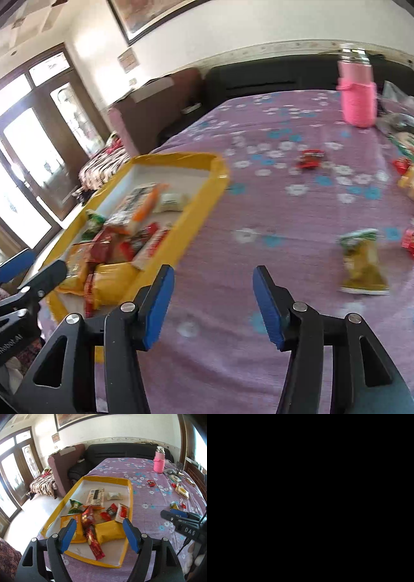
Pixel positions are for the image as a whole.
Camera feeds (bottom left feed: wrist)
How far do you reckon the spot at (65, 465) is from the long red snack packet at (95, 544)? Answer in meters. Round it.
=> About 1.39 m apart.
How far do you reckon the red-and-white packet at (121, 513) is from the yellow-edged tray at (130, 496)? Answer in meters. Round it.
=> About 0.07 m apart.
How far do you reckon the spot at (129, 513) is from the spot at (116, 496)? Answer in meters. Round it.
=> About 0.09 m apart.
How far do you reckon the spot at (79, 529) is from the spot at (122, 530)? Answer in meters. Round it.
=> About 0.11 m apart.
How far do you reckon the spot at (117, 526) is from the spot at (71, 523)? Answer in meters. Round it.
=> About 0.13 m apart.
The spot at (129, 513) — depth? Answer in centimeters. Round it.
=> That's 22 cm.
